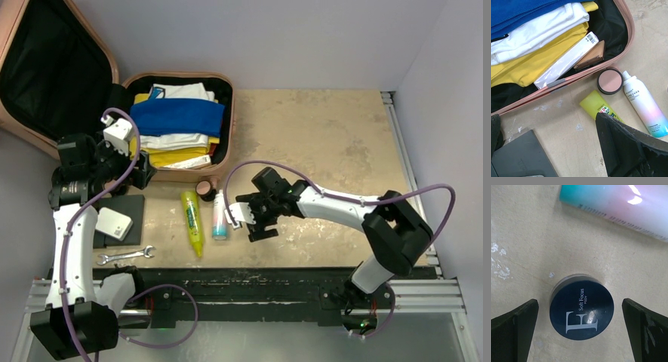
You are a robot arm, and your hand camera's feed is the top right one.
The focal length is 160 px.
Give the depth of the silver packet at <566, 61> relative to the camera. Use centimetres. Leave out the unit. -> 32.7
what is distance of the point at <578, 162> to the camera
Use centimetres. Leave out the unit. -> 34.3
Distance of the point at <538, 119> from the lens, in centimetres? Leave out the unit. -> 35.1
